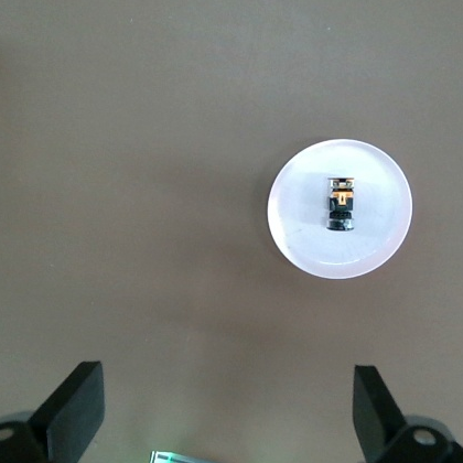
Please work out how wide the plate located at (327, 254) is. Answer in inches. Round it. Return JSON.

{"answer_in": 7}

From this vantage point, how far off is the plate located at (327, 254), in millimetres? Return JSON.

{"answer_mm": 580}

